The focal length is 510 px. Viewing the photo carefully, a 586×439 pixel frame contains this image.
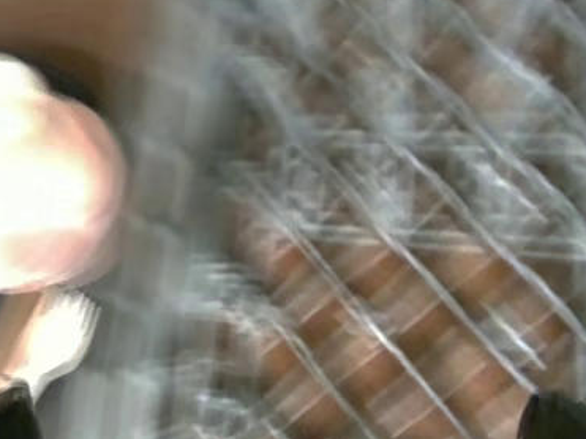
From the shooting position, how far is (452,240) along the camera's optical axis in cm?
27.7

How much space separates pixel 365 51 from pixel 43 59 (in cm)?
24.2

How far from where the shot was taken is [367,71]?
1.007ft

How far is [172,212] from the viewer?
31.8 cm

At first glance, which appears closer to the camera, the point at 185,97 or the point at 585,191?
the point at 585,191

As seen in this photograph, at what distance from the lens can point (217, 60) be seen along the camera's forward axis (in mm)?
334

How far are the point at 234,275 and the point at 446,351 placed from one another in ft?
0.407

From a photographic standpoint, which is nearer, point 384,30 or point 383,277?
point 383,277

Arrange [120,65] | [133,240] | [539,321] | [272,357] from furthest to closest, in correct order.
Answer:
[120,65] > [133,240] > [272,357] > [539,321]

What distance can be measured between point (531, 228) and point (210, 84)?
0.686 ft

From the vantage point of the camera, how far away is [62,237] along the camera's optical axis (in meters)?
0.281

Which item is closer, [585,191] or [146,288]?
[585,191]

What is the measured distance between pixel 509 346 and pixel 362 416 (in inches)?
3.34

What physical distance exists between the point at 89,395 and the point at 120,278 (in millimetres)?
74

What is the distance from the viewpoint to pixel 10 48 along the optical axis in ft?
1.278

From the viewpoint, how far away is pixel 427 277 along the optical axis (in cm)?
28.0

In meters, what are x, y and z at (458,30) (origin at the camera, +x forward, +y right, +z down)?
(0.300, 0.096, -0.110)

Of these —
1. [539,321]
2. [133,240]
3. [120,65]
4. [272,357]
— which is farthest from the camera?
[120,65]

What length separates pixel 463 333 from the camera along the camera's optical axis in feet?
0.892

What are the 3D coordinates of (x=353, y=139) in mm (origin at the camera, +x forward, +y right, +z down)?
(299, 35, -46)

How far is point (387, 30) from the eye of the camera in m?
0.310

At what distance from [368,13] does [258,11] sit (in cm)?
7.1

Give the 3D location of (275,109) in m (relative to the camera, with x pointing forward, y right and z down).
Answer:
(0.315, -0.011, -0.067)
